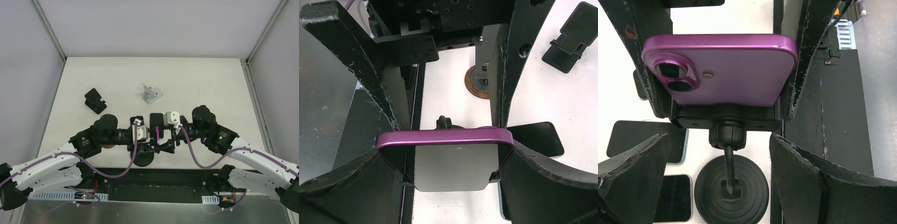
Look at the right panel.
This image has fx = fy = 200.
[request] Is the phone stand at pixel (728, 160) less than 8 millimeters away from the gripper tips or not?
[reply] no
